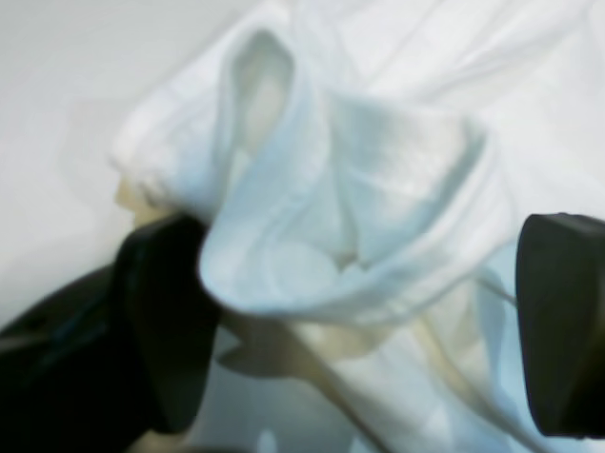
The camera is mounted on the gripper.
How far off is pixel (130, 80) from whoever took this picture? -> 12.7 centimetres.
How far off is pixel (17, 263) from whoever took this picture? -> 11.4 centimetres.
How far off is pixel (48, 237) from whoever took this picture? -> 11.7 centimetres.
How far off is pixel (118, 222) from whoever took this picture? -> 11.9 centimetres.
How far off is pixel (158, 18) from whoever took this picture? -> 13.2 centimetres.
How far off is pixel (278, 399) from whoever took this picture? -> 12.6 centimetres.
